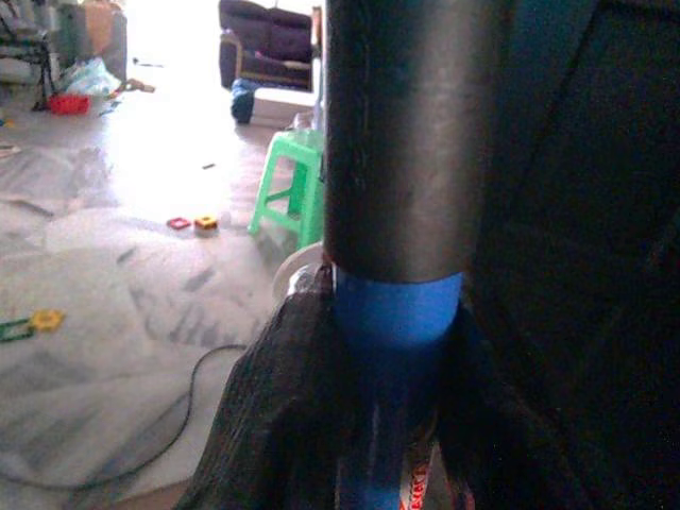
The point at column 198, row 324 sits 119.3cm from the camera.
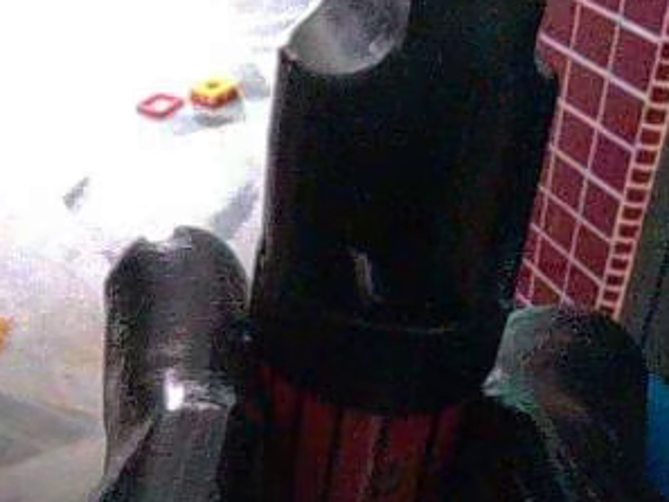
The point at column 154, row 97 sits 163.8cm from the camera.
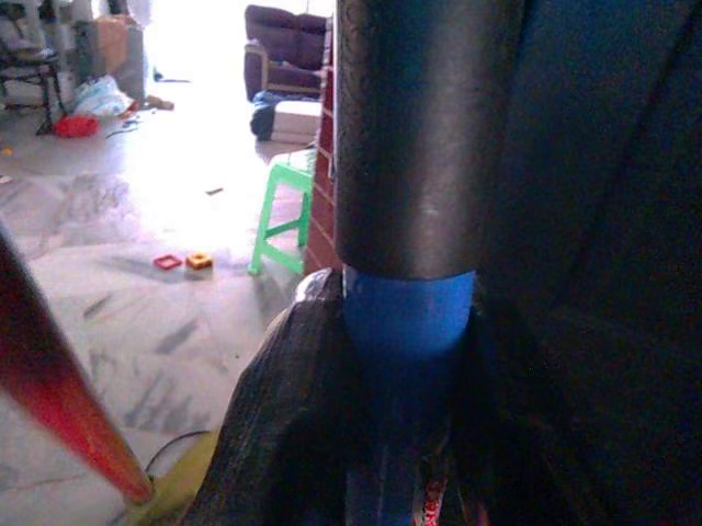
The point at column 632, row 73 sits 41.8cm from the camera.
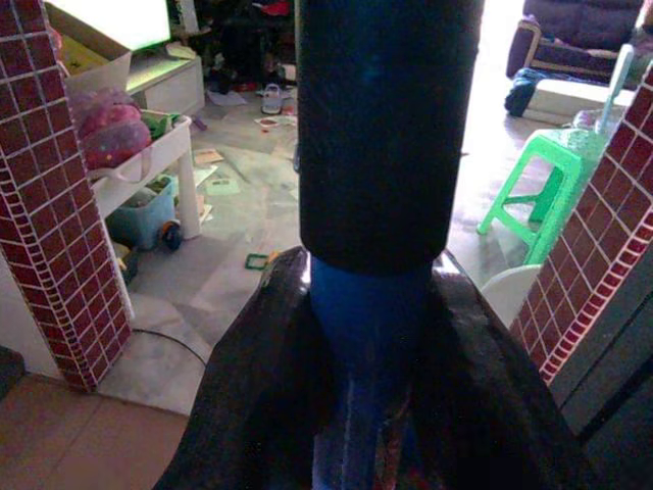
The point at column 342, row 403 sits 7.5cm from the camera.
